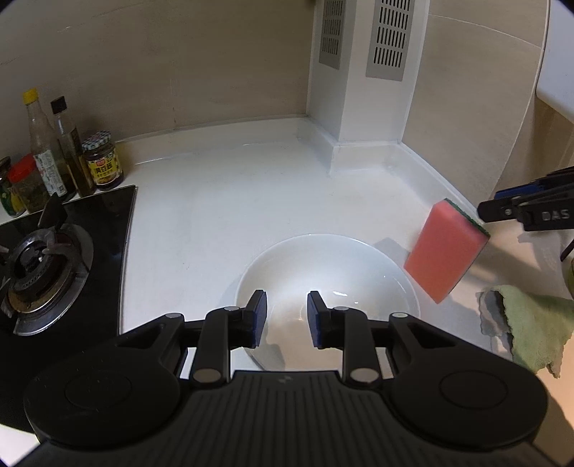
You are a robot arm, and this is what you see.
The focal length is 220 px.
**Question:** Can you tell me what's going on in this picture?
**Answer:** A gripper reaches over a kitchen counter with a sink, a stove and some bottles, while another gripper is by a reddish block-like object on the right.

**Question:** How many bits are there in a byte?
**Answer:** Eight

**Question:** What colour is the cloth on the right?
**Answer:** Green

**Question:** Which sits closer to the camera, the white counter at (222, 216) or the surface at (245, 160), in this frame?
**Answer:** The white counter at (222, 216)

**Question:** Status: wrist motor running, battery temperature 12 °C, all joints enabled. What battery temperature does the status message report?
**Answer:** 12 °C

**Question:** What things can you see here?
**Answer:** Bottles, jars, a stove, a sink, a red block-like object, a cloth and grippers

